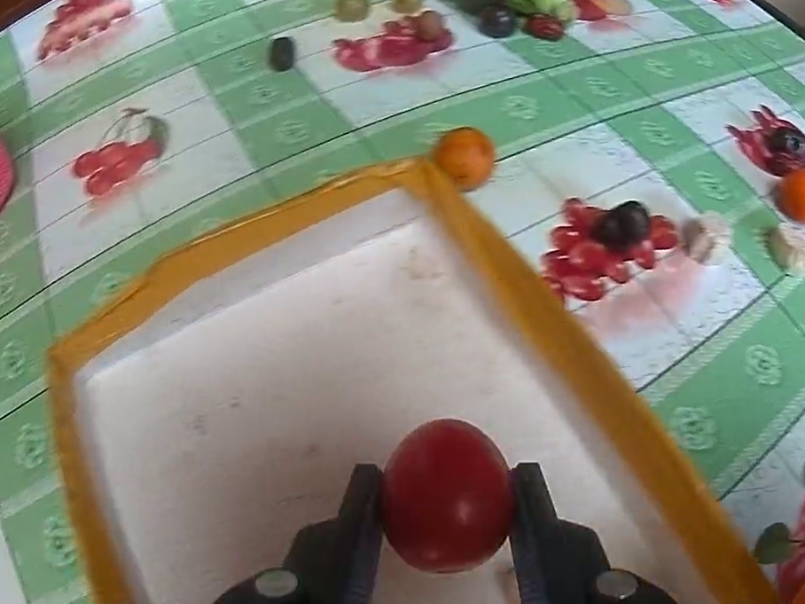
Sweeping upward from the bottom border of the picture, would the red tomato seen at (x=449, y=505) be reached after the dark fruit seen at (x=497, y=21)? no
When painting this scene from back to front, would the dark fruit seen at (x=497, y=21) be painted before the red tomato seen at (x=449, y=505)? yes
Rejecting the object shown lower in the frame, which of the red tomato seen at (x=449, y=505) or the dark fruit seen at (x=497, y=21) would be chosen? the dark fruit
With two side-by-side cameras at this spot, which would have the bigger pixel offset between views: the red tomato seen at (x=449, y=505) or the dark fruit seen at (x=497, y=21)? the red tomato
